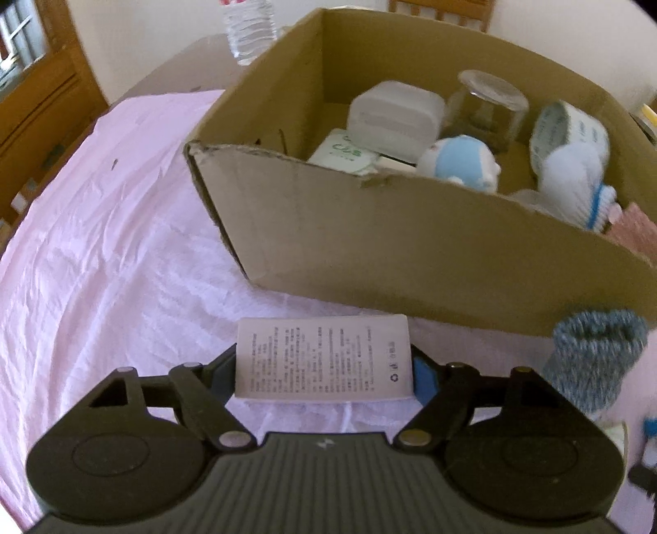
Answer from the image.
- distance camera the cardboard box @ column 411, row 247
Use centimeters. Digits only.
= 9.7
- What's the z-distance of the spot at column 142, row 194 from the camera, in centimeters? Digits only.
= 20.6
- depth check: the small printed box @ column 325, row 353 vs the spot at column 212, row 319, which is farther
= spot at column 212, row 319
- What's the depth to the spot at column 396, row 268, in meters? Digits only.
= 0.112
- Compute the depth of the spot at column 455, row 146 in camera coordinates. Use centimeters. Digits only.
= 13.4
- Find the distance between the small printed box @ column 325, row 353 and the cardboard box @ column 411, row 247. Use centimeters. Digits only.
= 5.6
